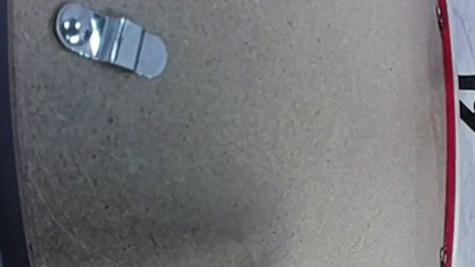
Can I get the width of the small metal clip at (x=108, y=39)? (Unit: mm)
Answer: About 11mm
